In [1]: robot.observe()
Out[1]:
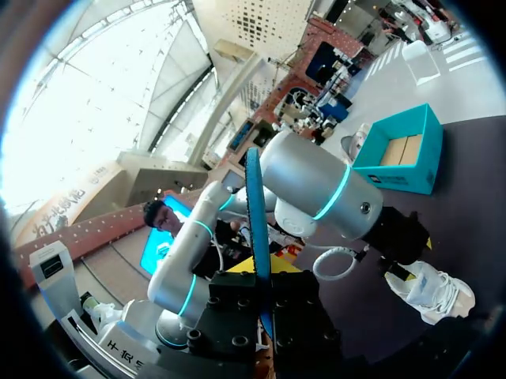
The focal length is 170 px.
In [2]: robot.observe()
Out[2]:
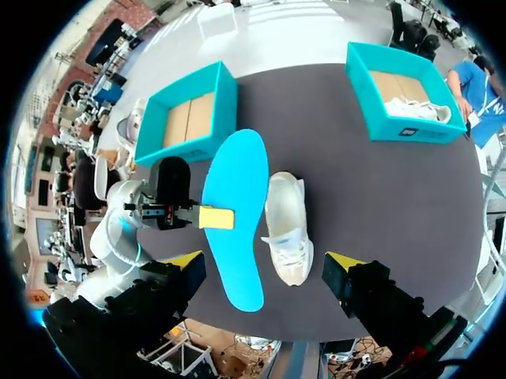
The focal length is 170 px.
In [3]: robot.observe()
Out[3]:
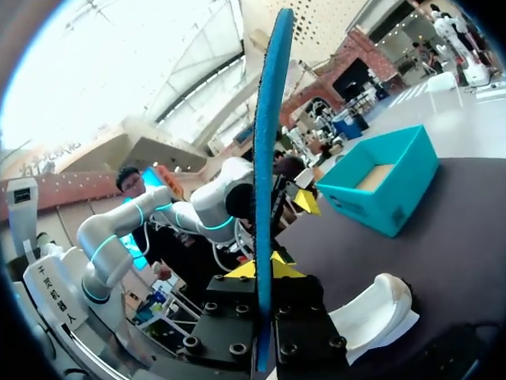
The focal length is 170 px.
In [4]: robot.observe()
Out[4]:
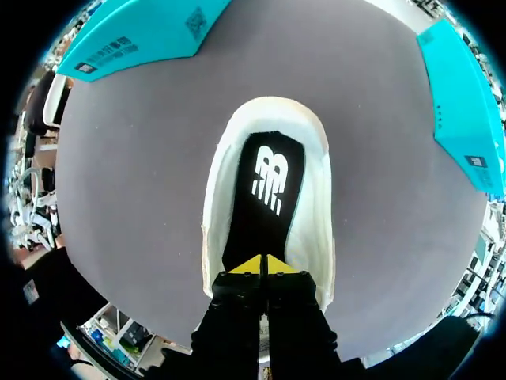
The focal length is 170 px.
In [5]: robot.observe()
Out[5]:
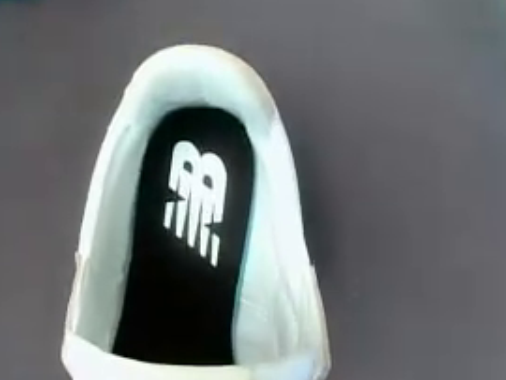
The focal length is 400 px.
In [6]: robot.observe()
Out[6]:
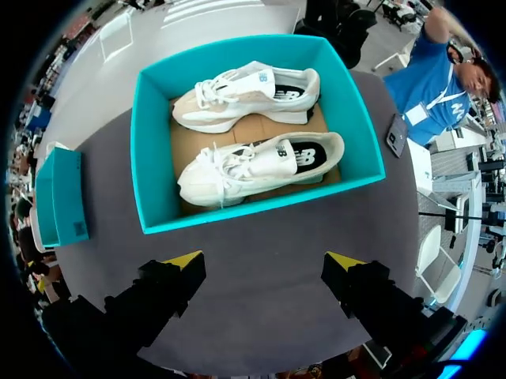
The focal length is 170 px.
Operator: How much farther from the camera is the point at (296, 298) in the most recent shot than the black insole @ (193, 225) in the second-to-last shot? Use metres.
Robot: 0.15
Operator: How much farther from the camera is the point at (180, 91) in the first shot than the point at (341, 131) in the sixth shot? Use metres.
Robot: 5.16
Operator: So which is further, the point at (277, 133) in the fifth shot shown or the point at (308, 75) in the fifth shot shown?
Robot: point at (308, 75) in the fifth shot shown
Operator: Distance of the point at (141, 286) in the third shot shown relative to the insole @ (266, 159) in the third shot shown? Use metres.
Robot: 3.07
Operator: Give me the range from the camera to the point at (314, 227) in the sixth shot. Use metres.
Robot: 0.34
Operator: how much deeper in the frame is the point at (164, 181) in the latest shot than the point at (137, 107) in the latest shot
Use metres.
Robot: 0.08
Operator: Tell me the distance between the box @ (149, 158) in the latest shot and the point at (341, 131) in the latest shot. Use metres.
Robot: 0.36
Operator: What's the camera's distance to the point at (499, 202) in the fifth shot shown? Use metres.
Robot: 0.26
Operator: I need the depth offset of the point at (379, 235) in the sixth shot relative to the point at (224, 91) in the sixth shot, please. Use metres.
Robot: 0.12
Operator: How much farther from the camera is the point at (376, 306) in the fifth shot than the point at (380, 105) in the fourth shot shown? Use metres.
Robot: 0.07
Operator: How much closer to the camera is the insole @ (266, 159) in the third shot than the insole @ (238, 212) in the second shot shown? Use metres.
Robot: 0.13
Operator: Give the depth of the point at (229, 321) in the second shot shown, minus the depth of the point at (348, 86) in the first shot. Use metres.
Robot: -3.96
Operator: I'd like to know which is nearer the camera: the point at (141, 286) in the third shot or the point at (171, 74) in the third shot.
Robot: point at (141, 286) in the third shot
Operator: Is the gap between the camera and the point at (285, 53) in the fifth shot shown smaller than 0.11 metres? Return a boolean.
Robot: false
